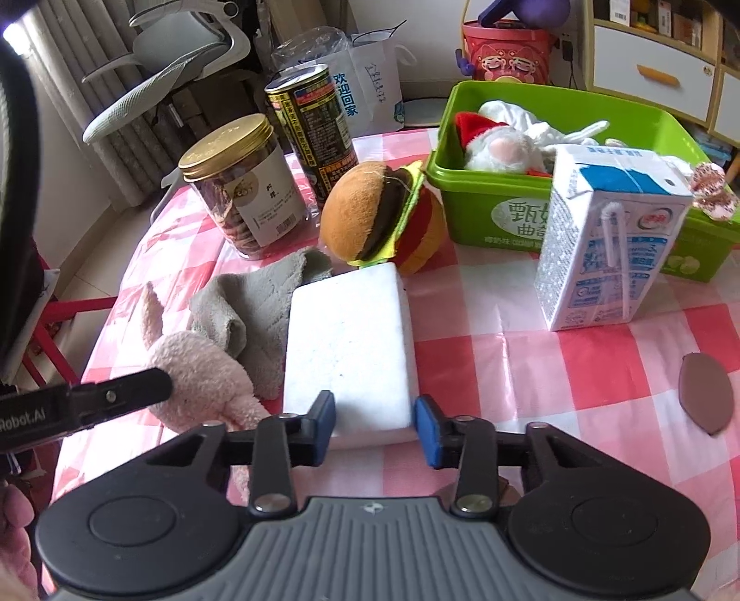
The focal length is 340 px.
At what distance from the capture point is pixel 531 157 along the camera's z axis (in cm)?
18.5

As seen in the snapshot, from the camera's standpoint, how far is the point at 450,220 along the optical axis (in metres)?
0.232

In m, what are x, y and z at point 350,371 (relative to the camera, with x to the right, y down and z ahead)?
(-0.010, 0.023, 0.155)

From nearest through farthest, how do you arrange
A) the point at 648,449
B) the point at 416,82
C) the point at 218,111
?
1. the point at 648,449
2. the point at 416,82
3. the point at 218,111

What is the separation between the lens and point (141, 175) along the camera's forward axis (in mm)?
1157

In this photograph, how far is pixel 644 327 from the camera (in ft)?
0.573

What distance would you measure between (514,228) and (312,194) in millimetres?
205

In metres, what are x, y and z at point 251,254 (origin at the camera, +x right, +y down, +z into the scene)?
(-0.109, -0.060, 0.294)

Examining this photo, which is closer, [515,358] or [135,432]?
[515,358]

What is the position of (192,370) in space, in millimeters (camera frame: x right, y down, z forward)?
(-94, 26, 163)

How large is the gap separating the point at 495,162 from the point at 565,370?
129mm

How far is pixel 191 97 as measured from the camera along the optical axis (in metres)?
1.147

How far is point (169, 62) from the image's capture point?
0.803 m

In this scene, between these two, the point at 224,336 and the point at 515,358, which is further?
the point at 224,336

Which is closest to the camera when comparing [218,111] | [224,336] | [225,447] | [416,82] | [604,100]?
[225,447]

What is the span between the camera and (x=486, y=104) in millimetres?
273

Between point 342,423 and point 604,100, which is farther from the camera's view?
point 604,100

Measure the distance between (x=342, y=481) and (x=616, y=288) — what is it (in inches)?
7.29

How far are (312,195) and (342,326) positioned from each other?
211 mm

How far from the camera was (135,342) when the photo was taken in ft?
0.934

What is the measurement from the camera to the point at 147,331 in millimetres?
182

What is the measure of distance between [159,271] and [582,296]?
401 millimetres

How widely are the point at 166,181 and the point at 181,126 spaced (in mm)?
310
